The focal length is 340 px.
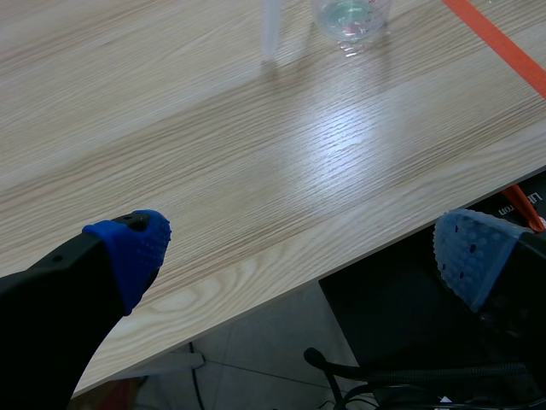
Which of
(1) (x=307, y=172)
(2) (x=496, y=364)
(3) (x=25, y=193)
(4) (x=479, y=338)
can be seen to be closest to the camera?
(1) (x=307, y=172)

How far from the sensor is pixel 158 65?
0.347 meters

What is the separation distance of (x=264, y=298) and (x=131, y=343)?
4.09 inches

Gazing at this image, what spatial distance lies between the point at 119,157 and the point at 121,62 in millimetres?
119

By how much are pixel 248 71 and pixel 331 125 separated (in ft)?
0.339

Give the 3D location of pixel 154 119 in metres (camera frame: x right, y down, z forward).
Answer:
(-0.116, -0.089, 0.321)

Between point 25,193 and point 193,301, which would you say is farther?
point 25,193

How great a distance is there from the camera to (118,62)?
356 mm

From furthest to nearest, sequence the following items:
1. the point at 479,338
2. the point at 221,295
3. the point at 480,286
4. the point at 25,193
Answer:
the point at 479,338 → the point at 25,193 → the point at 221,295 → the point at 480,286

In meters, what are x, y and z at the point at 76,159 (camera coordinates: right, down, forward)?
(-0.189, -0.050, 0.316)

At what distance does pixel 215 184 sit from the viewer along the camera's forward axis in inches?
11.28

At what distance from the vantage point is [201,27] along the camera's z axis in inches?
14.12

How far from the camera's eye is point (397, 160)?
27.3 centimetres

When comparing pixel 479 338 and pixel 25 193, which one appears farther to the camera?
pixel 479 338

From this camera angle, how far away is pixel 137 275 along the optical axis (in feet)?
0.304

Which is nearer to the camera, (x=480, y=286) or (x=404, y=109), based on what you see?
(x=480, y=286)

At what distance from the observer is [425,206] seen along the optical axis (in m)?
0.256

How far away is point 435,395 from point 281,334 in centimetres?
56.5

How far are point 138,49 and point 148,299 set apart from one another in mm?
268

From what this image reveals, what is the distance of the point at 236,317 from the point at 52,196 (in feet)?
0.675

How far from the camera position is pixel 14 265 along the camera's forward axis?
0.932 feet

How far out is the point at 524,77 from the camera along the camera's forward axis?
11.24 inches

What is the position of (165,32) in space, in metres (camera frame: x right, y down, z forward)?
(-0.121, -0.195, 0.364)
